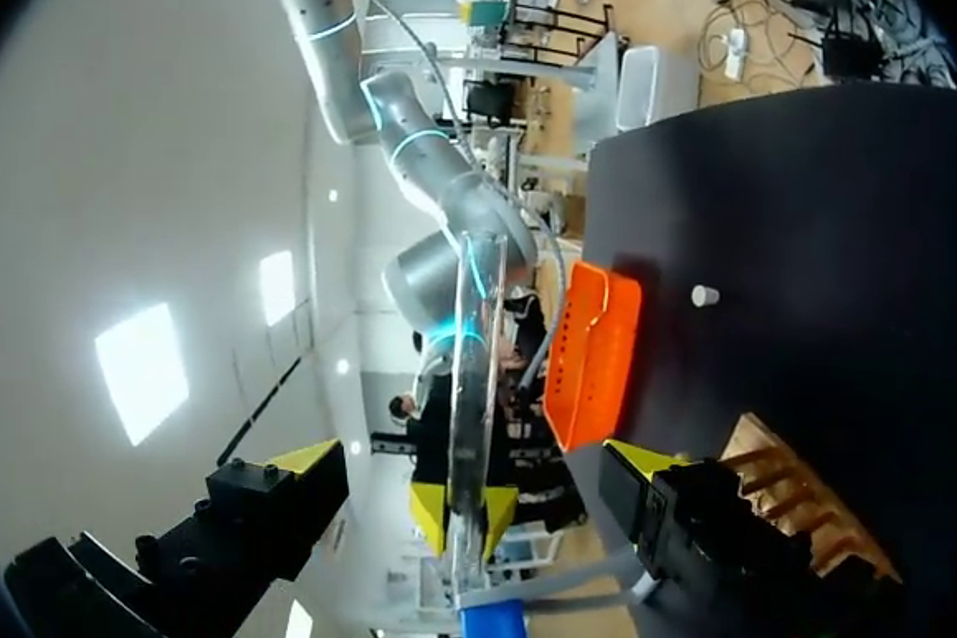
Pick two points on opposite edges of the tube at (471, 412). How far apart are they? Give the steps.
True size ≈ 1.9 cm
Edge pixels: (452, 412), (493, 414)
Apparent size = sqrt((493 - 452)^2 + (414 - 412)^2) = 41 px
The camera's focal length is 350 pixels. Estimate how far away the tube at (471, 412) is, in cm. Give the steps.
Distance = focal length * true size / apparent size = 350 * 1.9 / 41 = 16.2 cm
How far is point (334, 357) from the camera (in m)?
4.448
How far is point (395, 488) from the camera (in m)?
5.376
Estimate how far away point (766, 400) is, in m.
0.227
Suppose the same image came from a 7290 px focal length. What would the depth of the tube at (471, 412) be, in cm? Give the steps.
Distance = focal length * true size / apparent size = 7290 * 1.9 / 41 = 337.8 cm
